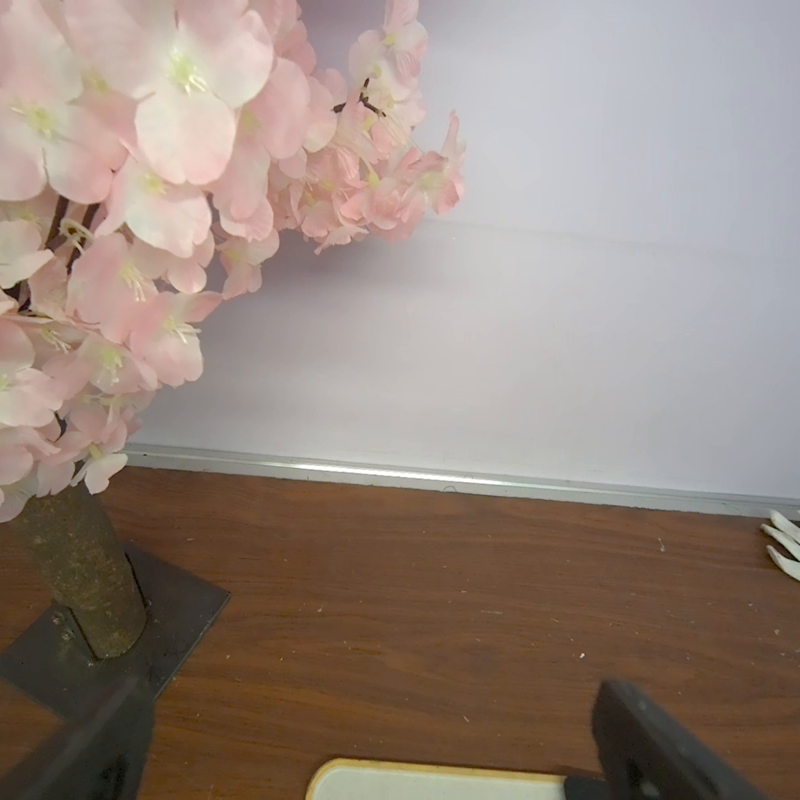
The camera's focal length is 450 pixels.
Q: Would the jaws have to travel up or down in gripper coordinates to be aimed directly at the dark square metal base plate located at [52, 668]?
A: Down
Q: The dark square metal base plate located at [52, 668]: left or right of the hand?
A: Left
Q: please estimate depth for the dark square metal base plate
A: About 15 inches
